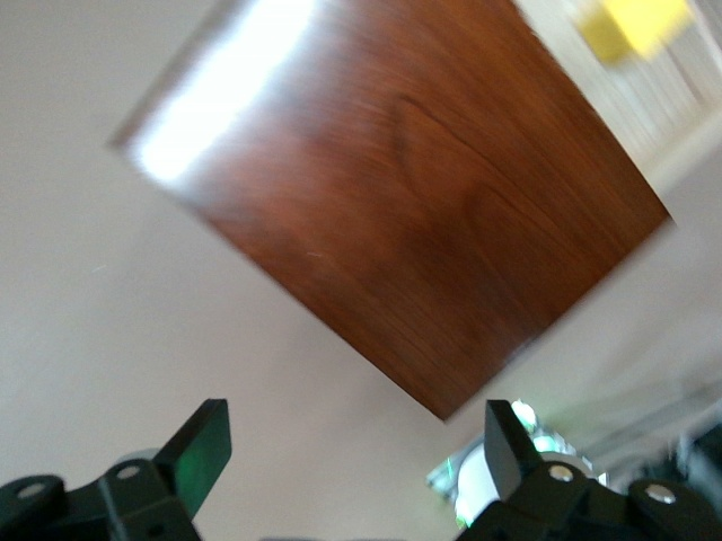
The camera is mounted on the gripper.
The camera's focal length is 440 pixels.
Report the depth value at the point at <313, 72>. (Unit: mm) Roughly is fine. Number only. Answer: 286
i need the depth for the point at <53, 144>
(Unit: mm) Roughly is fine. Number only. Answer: 472
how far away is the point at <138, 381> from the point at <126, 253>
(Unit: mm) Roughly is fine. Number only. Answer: 176
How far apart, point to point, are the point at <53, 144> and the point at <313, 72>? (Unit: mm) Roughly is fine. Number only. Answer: 357
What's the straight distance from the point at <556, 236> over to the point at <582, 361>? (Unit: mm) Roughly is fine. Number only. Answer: 370
